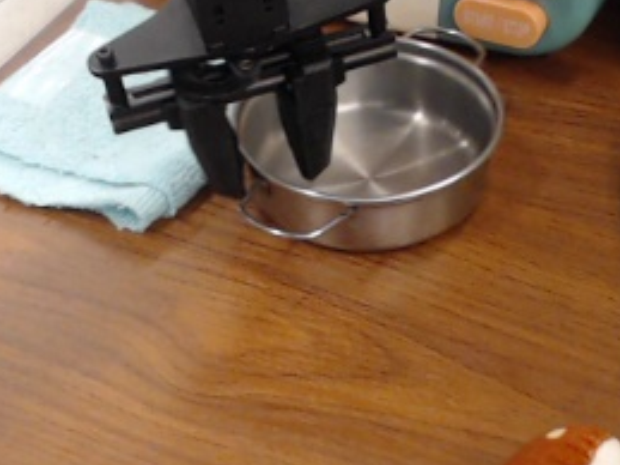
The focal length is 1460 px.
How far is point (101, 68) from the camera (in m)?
0.47
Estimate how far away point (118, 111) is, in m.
0.48
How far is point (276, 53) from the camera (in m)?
0.50
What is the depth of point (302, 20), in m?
0.48
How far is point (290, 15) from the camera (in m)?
0.48
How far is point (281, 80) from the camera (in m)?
0.50
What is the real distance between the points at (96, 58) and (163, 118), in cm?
3.1
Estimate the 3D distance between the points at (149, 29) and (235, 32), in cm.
3.3
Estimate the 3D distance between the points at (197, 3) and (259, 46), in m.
0.03
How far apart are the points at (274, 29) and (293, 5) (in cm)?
1.6
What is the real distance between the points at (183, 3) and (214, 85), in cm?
2.9
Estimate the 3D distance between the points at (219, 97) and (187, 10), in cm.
3.0
